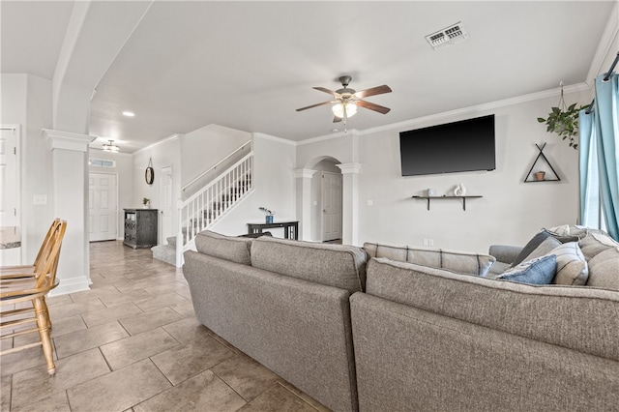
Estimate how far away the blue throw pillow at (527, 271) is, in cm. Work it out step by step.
Edge pixels: (496, 279), (557, 261)
Actual size ≈ 26.8 cm
Apparent size = √((557 - 496)² + (279 - 261)²) = 64 px
Focal length ≈ 270 px
Distance from the camera = focal length × actual size / apparent size = 270 × 26.8 / 64 = 113.1 cm
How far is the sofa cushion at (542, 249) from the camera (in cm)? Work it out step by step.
Edge pixels: (523, 261), (555, 237)
Actual size ≈ 29.4 cm
Apparent size = √((555 - 523)² + (261 - 237)²) = 40 px
Distance from the camera = focal length × actual size / apparent size = 270 × 29.4 / 40 = 198.4 cm
